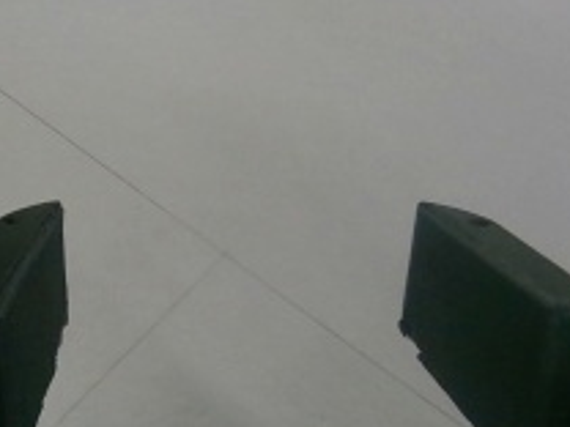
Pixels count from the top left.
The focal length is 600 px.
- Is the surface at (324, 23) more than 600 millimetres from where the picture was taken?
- no
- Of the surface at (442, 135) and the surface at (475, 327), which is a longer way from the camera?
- the surface at (442, 135)
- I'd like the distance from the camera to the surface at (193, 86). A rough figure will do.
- around 227 millimetres
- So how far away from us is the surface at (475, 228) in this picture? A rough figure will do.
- around 95 millimetres
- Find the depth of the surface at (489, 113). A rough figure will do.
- around 235 millimetres
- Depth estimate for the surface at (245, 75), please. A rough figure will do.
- around 234 millimetres
